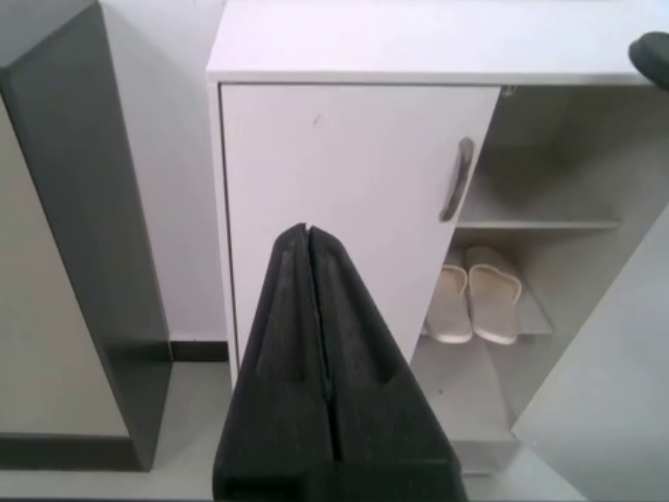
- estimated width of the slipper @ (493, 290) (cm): 8.1
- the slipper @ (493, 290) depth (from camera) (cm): 74.7
